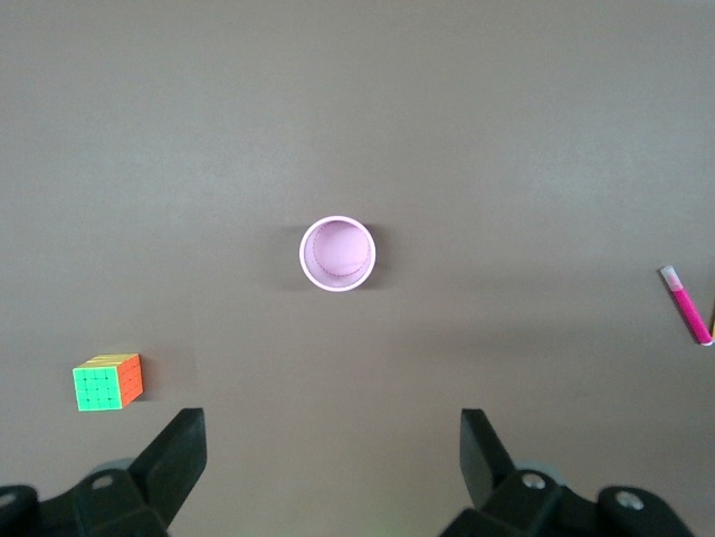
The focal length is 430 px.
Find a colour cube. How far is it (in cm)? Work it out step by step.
Pixel: (107, 380)
Opposite edges: (105, 354), (110, 409)
Apparent span = sqrt((110 - 105)**2 + (409 - 354)**2) = 55 px
Real span ~ 7.8 cm
Distance from the camera = focal length * real span / apparent span = 430 * 7.8 / 55 = 61.0 cm
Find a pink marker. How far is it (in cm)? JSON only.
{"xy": [678, 291], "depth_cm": 61.0}
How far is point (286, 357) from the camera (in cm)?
62.7
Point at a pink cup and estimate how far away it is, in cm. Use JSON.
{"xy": [339, 252], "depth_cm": 60.5}
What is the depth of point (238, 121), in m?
0.585
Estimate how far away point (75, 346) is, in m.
0.624
